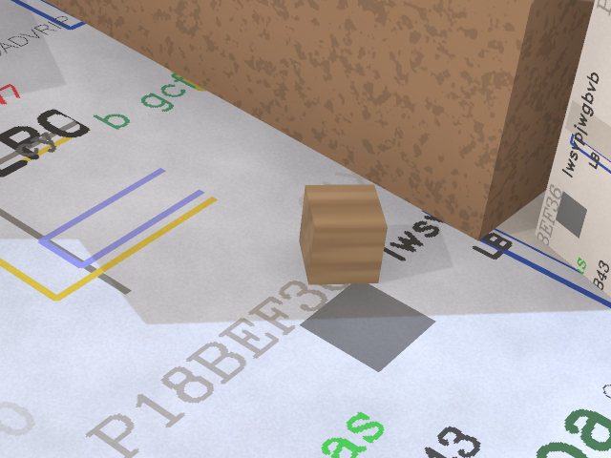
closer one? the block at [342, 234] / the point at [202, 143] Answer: The block at [342, 234]
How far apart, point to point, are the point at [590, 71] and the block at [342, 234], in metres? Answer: 0.080m
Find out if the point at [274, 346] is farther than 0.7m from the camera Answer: No
